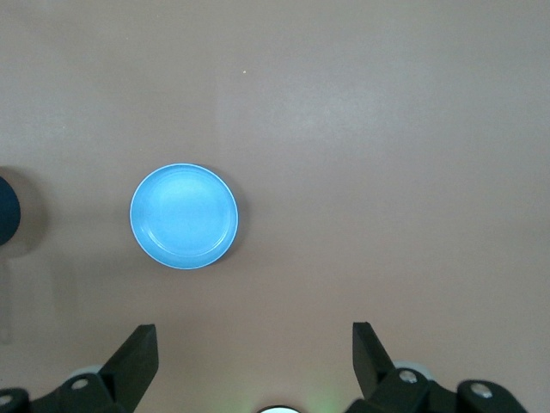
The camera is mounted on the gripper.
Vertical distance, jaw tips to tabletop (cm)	47.6
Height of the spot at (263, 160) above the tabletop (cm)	0.0
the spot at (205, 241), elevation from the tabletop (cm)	1.6
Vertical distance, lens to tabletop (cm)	62.8
